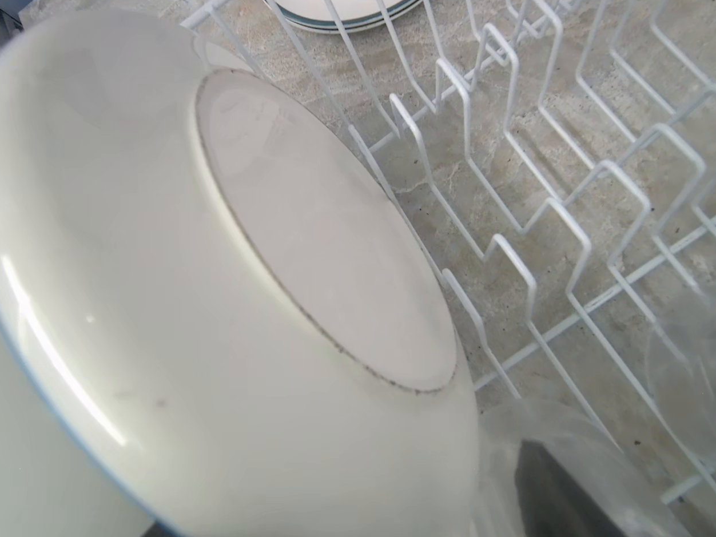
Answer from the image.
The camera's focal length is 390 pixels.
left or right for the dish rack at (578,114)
right
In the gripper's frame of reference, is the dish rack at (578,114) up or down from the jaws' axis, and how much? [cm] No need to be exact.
up 5 cm
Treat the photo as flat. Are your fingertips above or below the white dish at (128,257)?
below
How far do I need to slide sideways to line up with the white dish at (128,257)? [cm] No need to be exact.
left 4 cm
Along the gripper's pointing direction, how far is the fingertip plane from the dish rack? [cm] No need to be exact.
about 19 cm
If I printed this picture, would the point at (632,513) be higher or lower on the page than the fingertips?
lower
